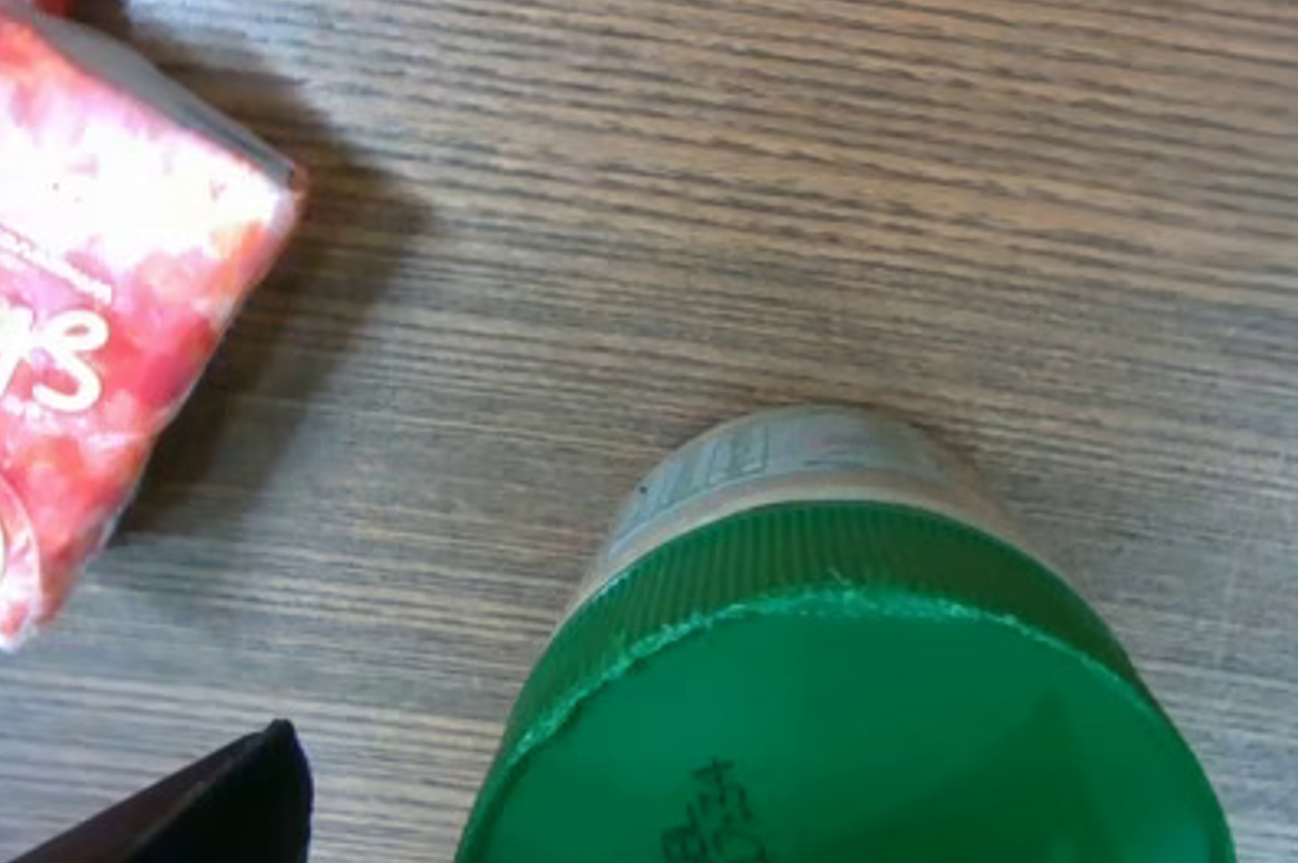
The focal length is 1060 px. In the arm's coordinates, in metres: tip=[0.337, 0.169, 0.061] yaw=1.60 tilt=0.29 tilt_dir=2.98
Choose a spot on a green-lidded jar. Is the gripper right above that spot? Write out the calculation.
Green-lidded jar: at (851, 782)
Going straight down, the gripper lands at: (804, 788)
Offset right in the image ≈ 0.002 m
Offset up in the image ≈ 0.008 m
Image right, in the arm's axes = (cos(yaw), sin(yaw)) = (cos(1.60), sin(1.60)) = (-0.029, 1.000)
Image up, in the arm's axes = (-sin(yaw), cos(yaw)) = (-1.000, -0.029)
Move = offset right · image right + offset up · image up = 0.002 · (-0.029, 1.000) + 0.008 · (-1.000, -0.029) = (-0.008, 0.002) m
Target = tip + move = (0.337, 0.169) + (-0.008, 0.002) = (0.329, 0.171) m
Length of the move = √((-0.008)² + 0.002²) = 0.008 m
Lined up (within 0.02 m)? 0.008 < 0.02, so yes
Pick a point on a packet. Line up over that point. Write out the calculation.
Packet: at (37, 217)
Going straight down, the gripper lands at: (804, 788)
Offset right in the image ≈ -0.090 m
Offset up in the image ≈ 0.052 m
Image right, in the arm's axes = (cos(yaw), sin(yaw)) = (cos(1.60), sin(1.60)) = (-0.029, 1.000)
Image up, in the arm's axes = (-sin(yaw), cos(yaw)) = (-1.000, -0.029)
Move = offset right · image right + offset up · image up = -0.090 · (-0.029, 1.000) + 0.052 · (-1.000, -0.029) = (-0.049, -0.092) m
Target = tip + move = (0.337, 0.169) + (-0.049, -0.092) = (0.288, 0.077) m
Length of the move = √((-0.049)² + (-0.092)²) = 0.104 m
Lined up before the move (within 0.02 m)? 0.104 ≥ 0.02, so no
